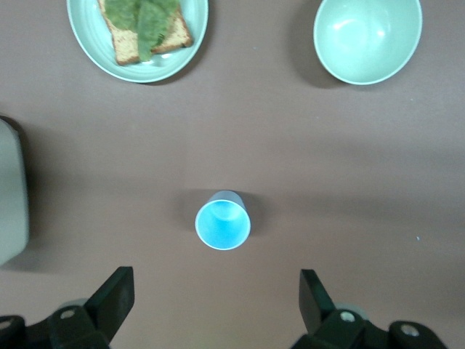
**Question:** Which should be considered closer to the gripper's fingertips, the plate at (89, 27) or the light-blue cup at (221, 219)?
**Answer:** The light-blue cup.

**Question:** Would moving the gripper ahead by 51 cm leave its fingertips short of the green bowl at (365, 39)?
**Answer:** Nope.

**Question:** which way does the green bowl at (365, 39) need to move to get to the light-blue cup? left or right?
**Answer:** Left.

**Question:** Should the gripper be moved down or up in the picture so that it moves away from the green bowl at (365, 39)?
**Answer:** Down.

